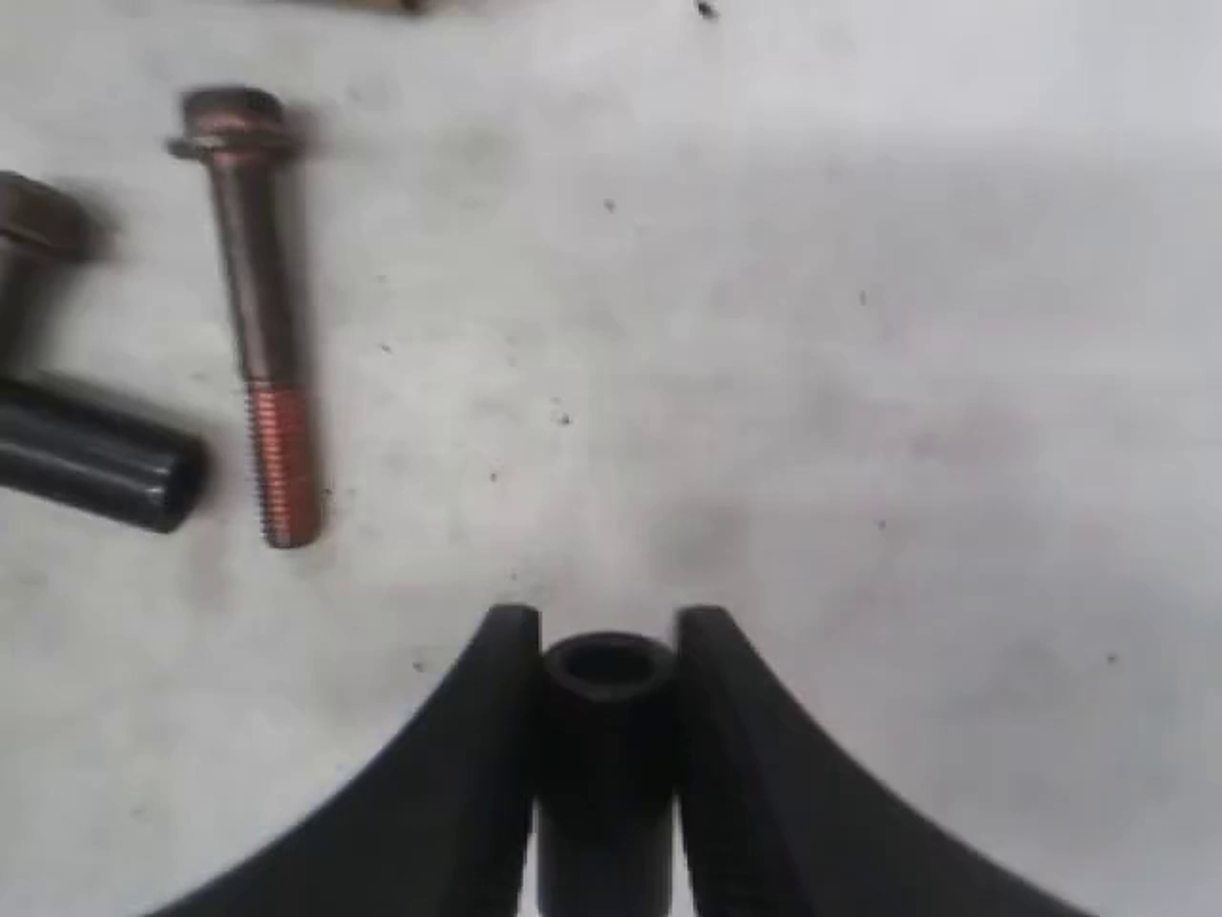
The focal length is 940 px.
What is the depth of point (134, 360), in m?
0.161
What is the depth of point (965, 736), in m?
0.171
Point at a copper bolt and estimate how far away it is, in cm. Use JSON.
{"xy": [258, 308], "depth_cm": 15.3}
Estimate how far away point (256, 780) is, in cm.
16.9
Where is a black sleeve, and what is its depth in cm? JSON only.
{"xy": [608, 767], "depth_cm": 10.1}
